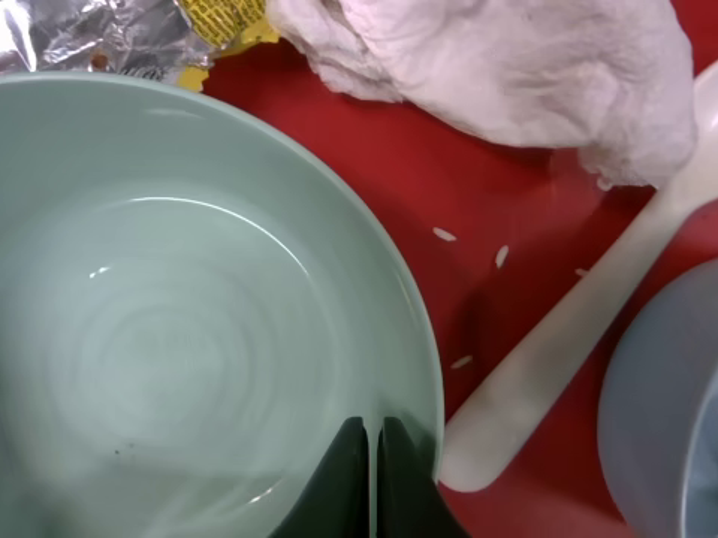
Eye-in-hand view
Q1. Is the strip of image to the left of the pale green bowl at column 123, row 299 wider than the strip to its right?
A1. No.

Q2. If you had to point to where the light-blue bowl at column 675, row 390 is, would you point right or left of centre?
A2. Right.

Q3. Suppose a camera move to centre the pale green bowl at column 123, row 299 is too small. Which side of centre will the pale green bowl at column 123, row 299 still be on, left or right?
A3. Left.

